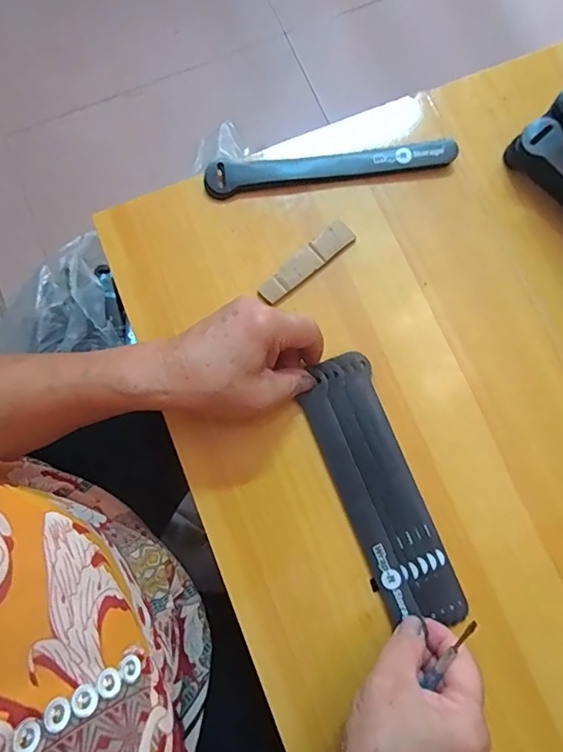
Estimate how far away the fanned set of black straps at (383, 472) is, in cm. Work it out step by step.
Edges: (336, 356), (445, 625)
Physical size: about 20.9 cm
Apparent size = sqrt((445 - 336)^2 + (625 - 356)^2) = 290 px
Focal length: about 490 px
Distance = focal length * physical size / apparent size = 490 * 20.9 / 290 = 35.3 cm
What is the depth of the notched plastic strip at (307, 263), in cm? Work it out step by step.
Edges: (261, 298), (349, 228)
Physical size: about 8.8 cm
Apparent size = sqrt((349 - 261)^2 + (298 - 228)^2) = 112 px
Distance = focal length * physical size / apparent size = 490 * 8.8 / 112 = 38.5 cm
